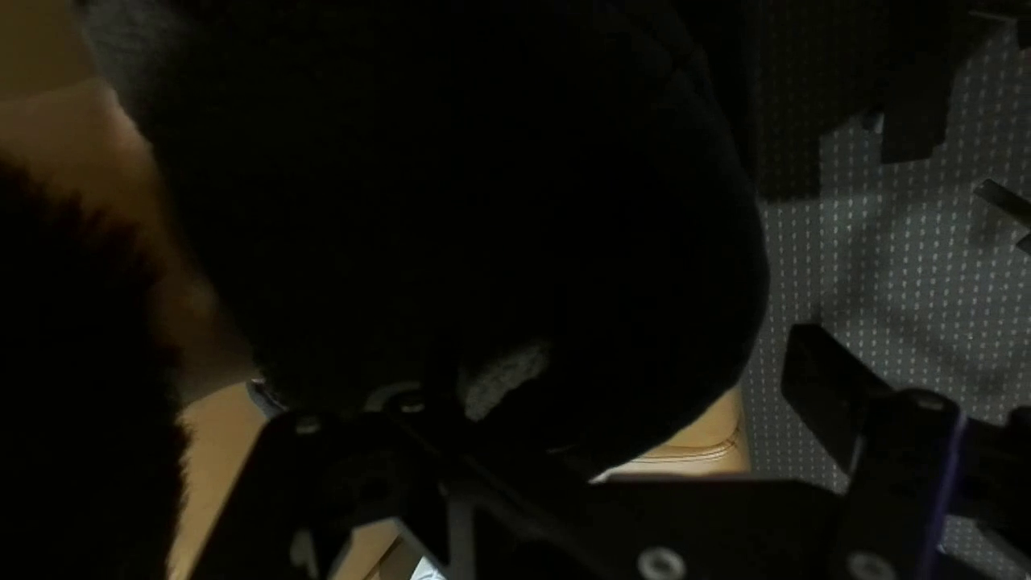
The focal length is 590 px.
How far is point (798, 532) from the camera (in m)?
0.09
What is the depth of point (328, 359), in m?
0.17
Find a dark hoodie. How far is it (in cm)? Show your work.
Pixel: (524, 201)
Edges: (188, 239), (763, 239)
Span in the image = 763 - 188 = 575 px
Actual span: about 15.8 cm
Depth = focal length * actual span / span in the image = 590 * 15.8 / 575 = 16.2 cm
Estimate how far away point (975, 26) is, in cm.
95.3
